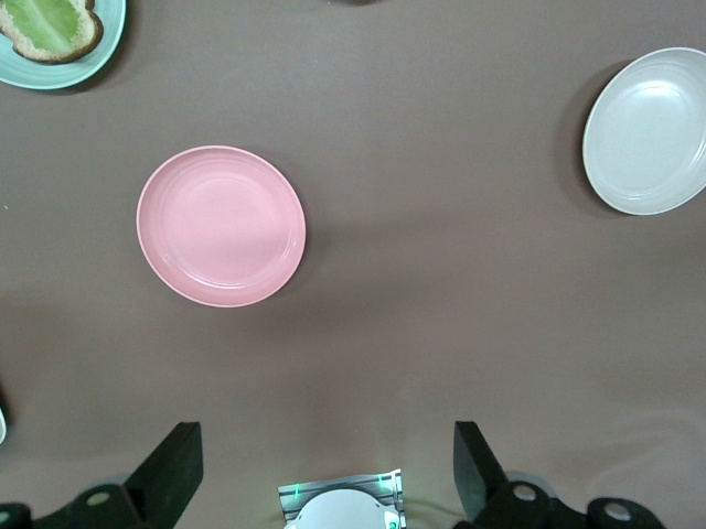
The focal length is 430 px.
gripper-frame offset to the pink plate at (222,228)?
Go 15.8 cm to the left, 8.0 cm up and 37.8 cm forward.
